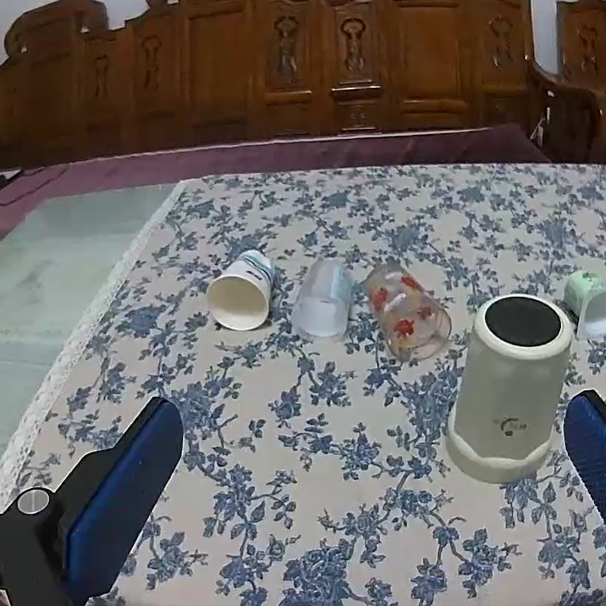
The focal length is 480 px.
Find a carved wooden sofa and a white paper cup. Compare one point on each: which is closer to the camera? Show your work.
Carved wooden sofa: at (297, 64), depth ~ 144.7 cm
White paper cup: at (243, 290), depth ~ 50.1 cm
Compare the depths: 50.1 < 144.7
Answer: white paper cup
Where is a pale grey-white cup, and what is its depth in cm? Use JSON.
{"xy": [505, 393], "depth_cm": 30.2}
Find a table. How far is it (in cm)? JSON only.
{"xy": [297, 551], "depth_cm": 30.0}
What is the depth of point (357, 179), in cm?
87.4
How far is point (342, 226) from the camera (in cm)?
71.6
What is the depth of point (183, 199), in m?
0.838
